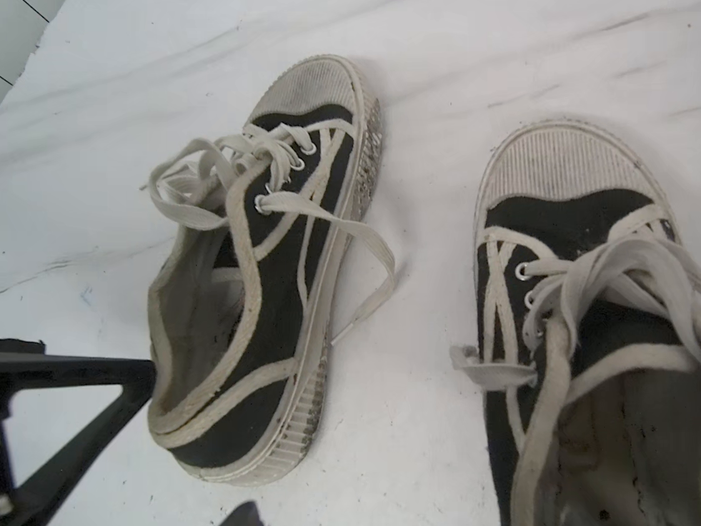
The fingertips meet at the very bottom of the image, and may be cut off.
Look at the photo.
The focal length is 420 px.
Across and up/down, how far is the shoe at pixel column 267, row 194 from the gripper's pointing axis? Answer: Move the gripper 8.3 centimetres left and 2.5 centimetres up.
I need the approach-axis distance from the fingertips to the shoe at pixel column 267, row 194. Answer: 16.9 centimetres along the approach axis.
